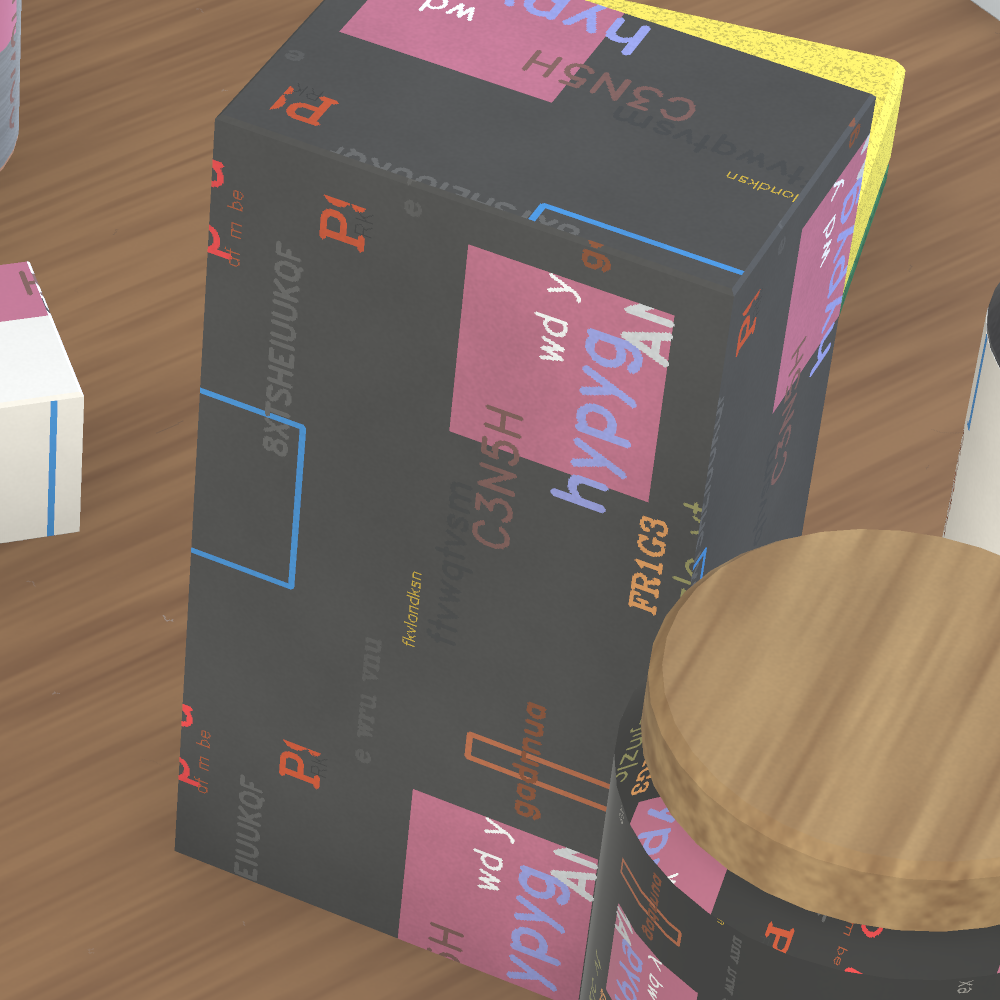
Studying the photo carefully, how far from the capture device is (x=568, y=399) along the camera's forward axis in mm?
764

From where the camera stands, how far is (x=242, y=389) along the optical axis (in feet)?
2.608

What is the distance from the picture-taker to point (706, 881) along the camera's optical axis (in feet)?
2.294

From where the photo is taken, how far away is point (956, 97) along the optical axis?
1.092m

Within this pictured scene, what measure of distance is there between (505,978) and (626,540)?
115mm

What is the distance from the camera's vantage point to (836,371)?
100.7 cm

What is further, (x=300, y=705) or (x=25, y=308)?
(x=25, y=308)

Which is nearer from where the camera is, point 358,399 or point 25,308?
point 358,399

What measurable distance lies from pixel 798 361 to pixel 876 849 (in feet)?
0.450

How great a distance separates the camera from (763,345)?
76.7cm

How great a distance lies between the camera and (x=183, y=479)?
37.76 inches

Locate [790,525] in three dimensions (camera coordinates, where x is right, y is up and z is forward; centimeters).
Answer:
(5.4, -0.5, 83.6)

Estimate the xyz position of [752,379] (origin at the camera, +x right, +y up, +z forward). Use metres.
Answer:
(0.043, 0.020, 0.768)

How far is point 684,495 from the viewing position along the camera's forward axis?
766mm

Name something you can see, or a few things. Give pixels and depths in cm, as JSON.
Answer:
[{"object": "box", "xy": [486, 439], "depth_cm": 77.7}]

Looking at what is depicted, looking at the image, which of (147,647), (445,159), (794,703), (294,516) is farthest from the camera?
(147,647)

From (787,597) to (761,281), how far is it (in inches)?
2.28

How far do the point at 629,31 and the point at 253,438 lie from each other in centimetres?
9.8
